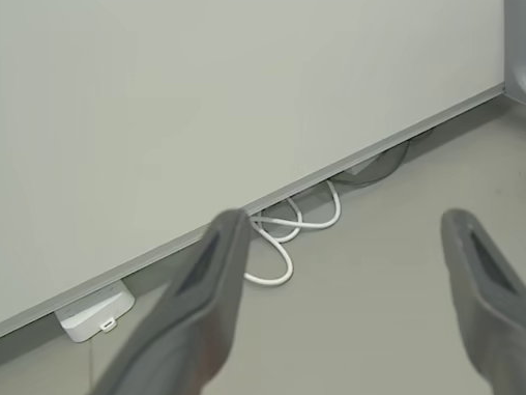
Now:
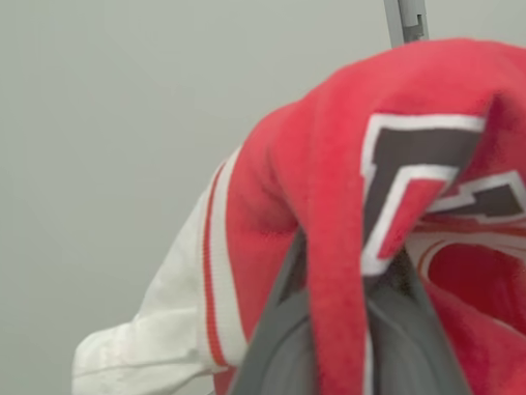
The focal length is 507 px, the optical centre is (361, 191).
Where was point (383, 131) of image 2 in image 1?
moved
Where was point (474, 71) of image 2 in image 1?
moved
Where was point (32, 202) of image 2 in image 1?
out of view
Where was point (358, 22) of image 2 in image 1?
out of view
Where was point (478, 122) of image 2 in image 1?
moved
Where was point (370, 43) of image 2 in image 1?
out of view
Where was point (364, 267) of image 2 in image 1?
moved
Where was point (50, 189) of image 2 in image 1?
out of view
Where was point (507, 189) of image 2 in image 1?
moved
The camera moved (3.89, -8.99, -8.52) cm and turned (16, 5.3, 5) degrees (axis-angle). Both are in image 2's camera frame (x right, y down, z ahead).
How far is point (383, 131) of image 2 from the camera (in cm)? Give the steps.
Same point in image 1: it moved, so can't triangulate
Depth by eye ≈ 7.9 cm
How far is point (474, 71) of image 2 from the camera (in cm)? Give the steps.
Same point in image 1: it moved, so can't triangulate
Depth by eye ≈ 8.2 cm
